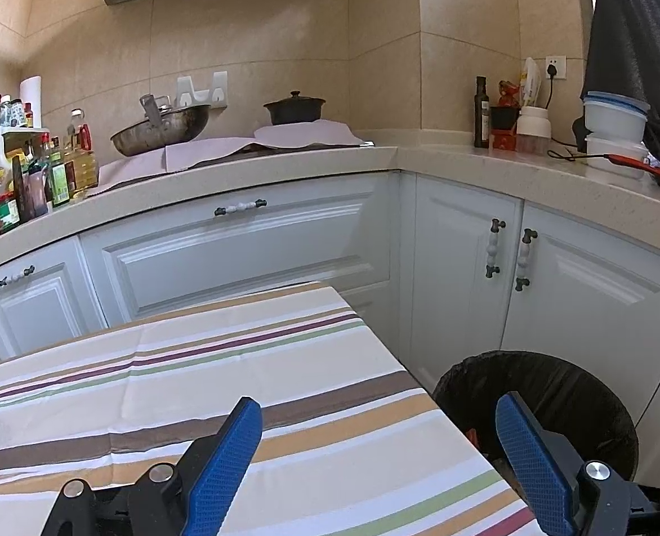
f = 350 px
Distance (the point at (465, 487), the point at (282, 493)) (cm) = 13
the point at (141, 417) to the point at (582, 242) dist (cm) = 62
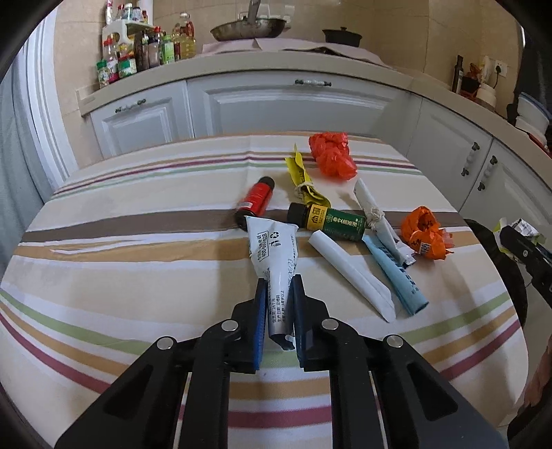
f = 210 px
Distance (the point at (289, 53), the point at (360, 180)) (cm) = 52
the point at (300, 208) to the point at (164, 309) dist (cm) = 14
